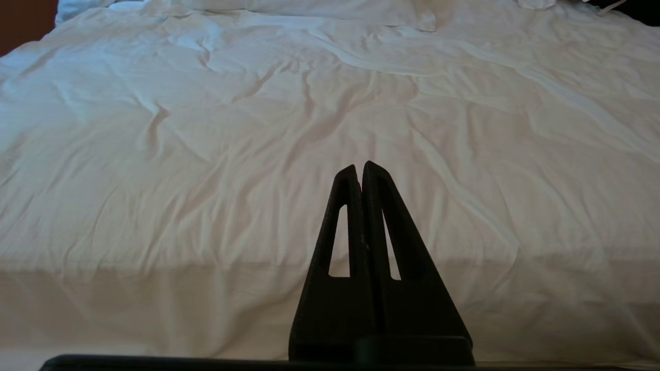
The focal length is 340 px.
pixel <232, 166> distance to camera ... 452 millimeters
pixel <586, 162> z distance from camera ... 433 millimeters
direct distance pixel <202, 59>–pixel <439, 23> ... 597 millimeters
